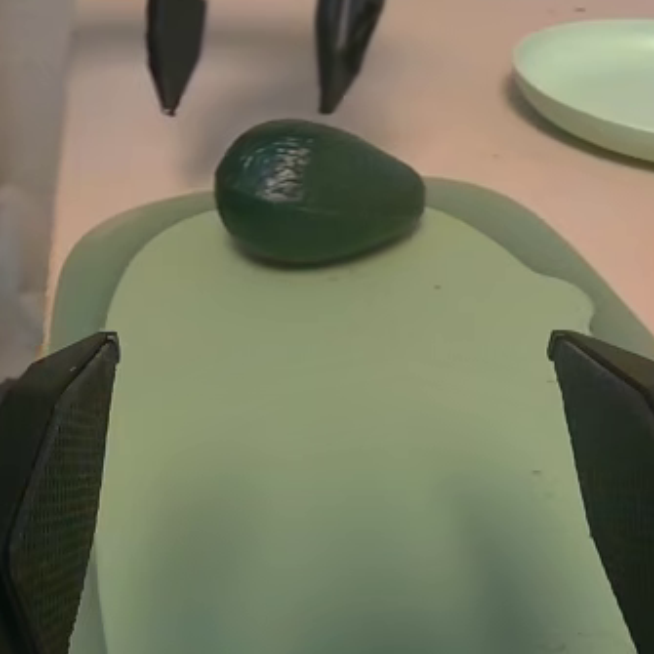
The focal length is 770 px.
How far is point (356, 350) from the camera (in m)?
0.272
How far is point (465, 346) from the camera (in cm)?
27.3
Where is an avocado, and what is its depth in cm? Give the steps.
Position in the image: (309, 196)
Edge pixels: (215, 192), (424, 192)
Size in pixels = 424 − 215 = 209 px
Real size ≈ 8.7 cm
Depth = focal length × real size / size in pixels = 770 × 8.7 / 209 = 32.1 cm
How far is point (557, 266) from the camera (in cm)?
31.2
